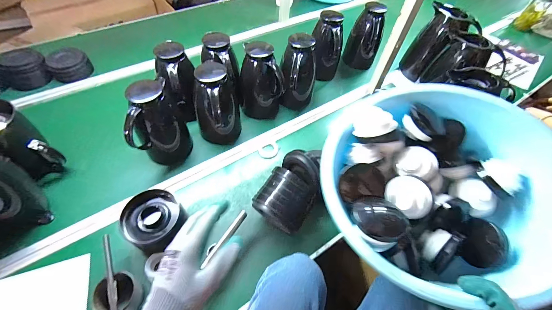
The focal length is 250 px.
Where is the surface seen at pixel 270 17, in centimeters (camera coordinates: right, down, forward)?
(-2.6, -69.0, 123.7)

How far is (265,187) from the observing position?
0.576m

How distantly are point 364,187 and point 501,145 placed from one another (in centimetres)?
25.4

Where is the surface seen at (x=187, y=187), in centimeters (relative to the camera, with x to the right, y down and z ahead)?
(-22.9, 8.5, 63.7)

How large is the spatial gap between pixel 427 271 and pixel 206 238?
0.370 metres

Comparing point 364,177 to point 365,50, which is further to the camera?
point 365,50

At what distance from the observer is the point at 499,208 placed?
456mm

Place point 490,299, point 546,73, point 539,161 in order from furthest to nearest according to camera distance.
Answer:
1. point 546,73
2. point 539,161
3. point 490,299

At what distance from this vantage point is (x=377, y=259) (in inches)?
13.88

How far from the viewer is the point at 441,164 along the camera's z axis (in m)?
0.500

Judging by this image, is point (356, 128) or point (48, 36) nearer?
point (356, 128)

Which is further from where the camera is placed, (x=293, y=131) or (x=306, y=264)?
(x=293, y=131)

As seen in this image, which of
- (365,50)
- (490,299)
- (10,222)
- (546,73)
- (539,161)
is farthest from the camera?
(546,73)

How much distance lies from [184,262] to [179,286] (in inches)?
0.97

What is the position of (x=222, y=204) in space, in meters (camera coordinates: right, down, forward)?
(-0.078, 0.072, 0.363)

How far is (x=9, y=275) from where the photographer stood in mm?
527

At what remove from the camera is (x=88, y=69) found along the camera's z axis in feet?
3.035

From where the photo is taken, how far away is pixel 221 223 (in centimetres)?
58.7

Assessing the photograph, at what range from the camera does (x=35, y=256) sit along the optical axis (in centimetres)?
54.9

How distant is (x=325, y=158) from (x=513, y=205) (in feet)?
1.132

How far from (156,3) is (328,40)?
52.53 inches

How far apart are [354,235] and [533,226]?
317mm

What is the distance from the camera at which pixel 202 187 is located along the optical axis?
65.2 cm
